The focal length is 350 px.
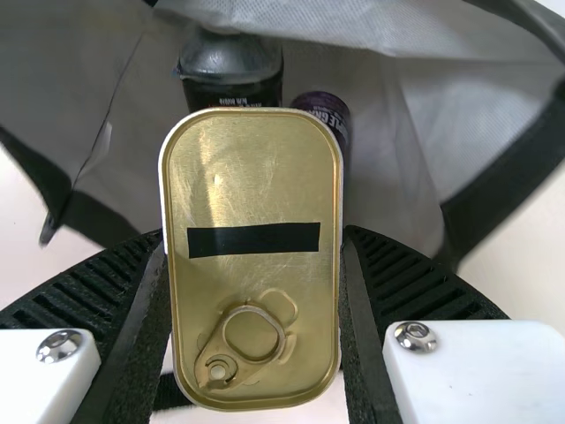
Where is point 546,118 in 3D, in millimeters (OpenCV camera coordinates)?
(88, -31, 115)

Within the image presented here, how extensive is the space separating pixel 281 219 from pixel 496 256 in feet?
0.81

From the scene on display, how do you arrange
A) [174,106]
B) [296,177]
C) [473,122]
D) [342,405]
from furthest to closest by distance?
1. [174,106]
2. [342,405]
3. [473,122]
4. [296,177]

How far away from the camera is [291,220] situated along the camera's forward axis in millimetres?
108

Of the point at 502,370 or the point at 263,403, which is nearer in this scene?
the point at 502,370

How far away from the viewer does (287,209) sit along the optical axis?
107 millimetres

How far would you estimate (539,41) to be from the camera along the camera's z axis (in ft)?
0.37

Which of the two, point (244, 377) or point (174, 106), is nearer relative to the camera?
point (244, 377)

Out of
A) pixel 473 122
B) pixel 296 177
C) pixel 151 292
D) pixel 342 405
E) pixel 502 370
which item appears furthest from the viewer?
pixel 342 405

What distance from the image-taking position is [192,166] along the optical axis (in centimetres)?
10.3

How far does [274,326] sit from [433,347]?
0.187 feet

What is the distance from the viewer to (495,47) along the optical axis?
12.8cm

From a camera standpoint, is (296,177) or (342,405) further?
(342,405)

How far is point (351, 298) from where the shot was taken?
0.09m

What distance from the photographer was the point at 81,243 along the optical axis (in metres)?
0.29

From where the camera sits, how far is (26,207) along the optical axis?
304mm

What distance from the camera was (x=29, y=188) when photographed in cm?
31.5

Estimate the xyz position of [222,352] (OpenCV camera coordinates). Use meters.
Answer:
(-0.019, 0.044, 0.108)

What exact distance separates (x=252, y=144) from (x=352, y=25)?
7.7 centimetres

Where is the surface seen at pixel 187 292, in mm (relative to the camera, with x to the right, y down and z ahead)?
(-29, 25, 106)

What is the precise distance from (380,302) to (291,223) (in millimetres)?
38

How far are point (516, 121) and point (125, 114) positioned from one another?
25.8 cm

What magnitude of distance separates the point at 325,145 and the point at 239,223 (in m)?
0.04
